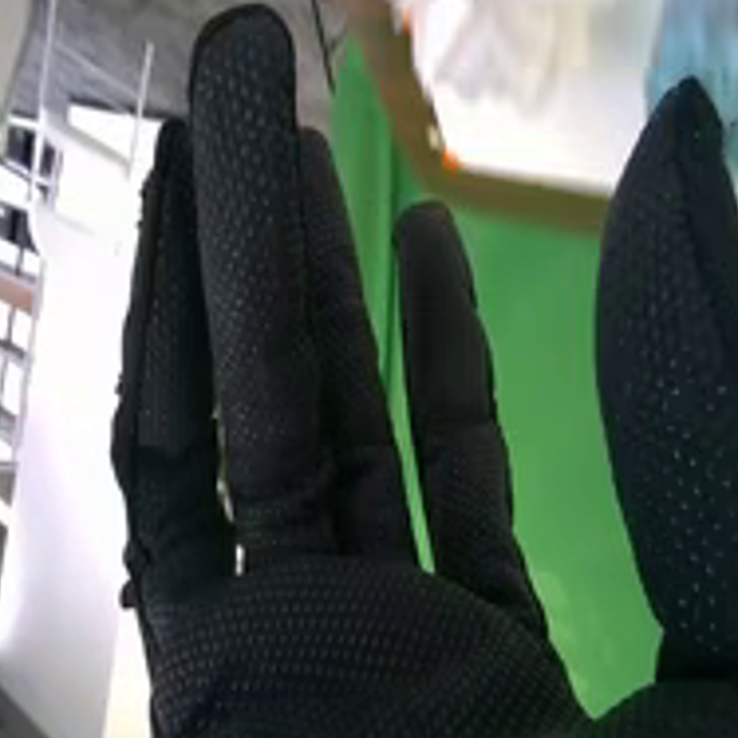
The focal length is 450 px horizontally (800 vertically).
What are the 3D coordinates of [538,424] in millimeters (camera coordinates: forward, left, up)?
(1112, -416, -77)

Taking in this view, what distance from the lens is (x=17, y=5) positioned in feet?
5.557

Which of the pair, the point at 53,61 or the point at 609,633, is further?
the point at 53,61

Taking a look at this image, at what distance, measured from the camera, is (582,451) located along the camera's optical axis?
1.083 m

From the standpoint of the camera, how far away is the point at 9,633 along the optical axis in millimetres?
2714

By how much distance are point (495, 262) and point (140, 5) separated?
5.749ft

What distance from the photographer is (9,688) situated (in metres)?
2.677

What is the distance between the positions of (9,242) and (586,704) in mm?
4572

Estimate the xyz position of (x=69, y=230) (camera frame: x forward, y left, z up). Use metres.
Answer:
(2.202, 1.529, 0.396)

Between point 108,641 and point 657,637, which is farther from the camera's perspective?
point 108,641

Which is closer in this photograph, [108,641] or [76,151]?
[76,151]

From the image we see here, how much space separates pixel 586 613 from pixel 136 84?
2664 millimetres

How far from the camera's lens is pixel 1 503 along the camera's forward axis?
128.47 inches

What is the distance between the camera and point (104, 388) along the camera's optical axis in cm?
267.3

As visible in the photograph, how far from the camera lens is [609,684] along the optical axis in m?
1.032

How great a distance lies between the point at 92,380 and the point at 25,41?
129.5 cm

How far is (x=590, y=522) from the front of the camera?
106.7cm
